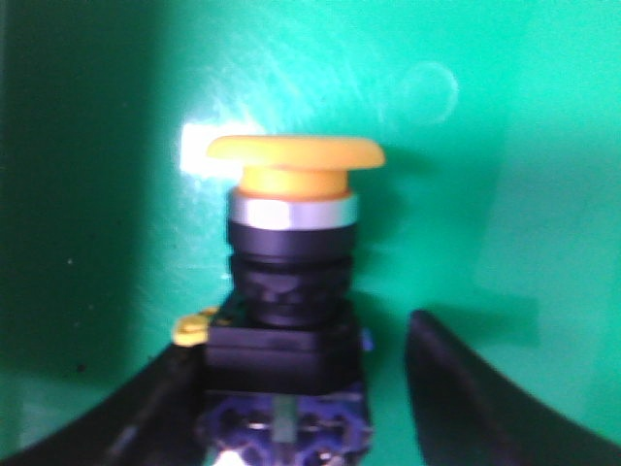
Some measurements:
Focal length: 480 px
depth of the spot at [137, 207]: 5.0 in
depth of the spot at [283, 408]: 3.8 in
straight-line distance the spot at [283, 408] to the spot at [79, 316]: 2.7 in
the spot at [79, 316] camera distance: 5.2 in
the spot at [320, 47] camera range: 4.8 in
